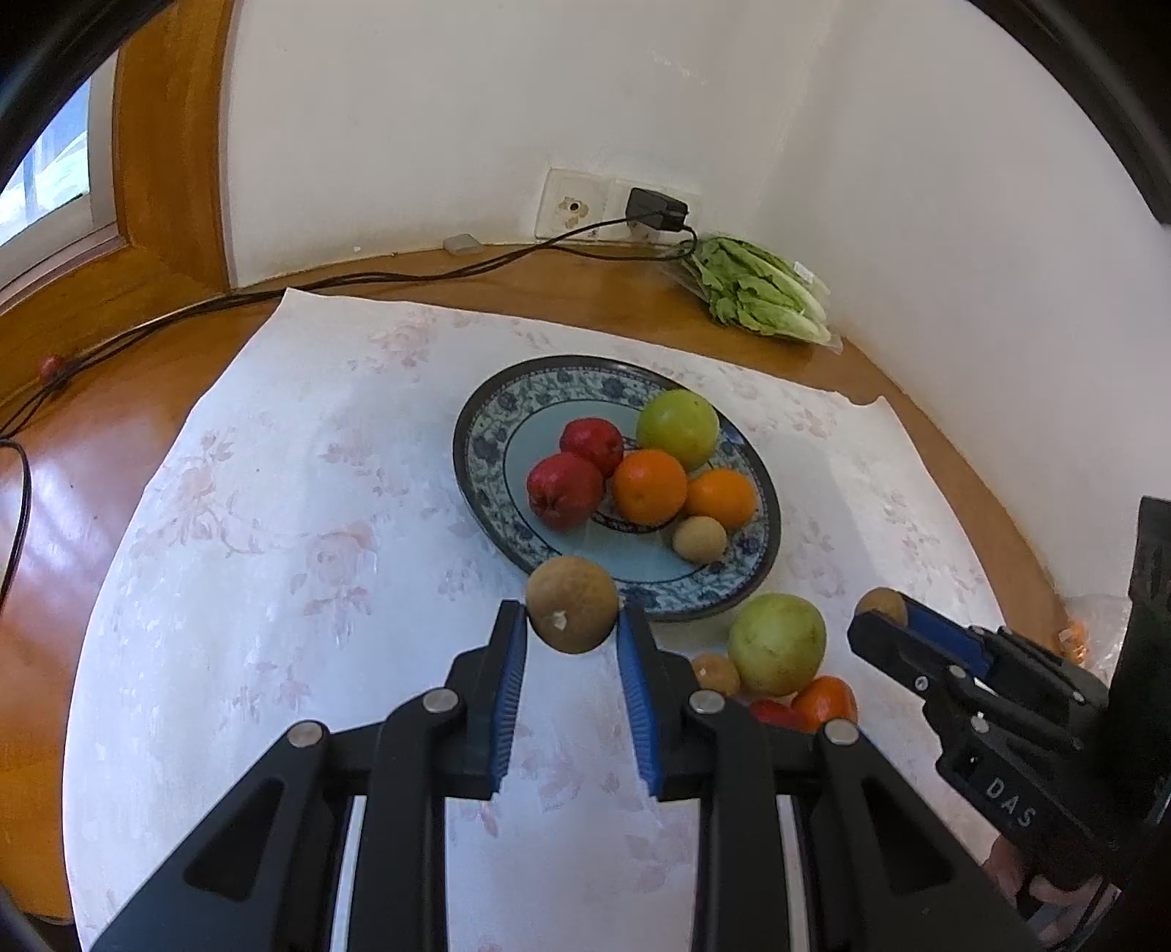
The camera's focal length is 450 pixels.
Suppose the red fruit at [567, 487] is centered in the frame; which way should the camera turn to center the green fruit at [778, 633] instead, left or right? Right
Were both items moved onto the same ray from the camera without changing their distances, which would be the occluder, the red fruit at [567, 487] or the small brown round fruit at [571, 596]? The small brown round fruit
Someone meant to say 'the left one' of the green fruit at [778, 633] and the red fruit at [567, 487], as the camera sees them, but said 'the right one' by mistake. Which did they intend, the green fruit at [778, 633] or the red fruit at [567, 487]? The red fruit
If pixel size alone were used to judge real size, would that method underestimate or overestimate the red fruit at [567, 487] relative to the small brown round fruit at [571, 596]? Underestimate
